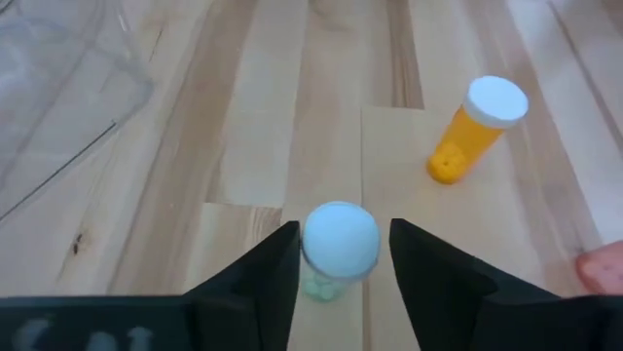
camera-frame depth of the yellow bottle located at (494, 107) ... 13.6 cm
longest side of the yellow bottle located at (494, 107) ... 6.4 cm
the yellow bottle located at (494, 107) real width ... 2.3 cm
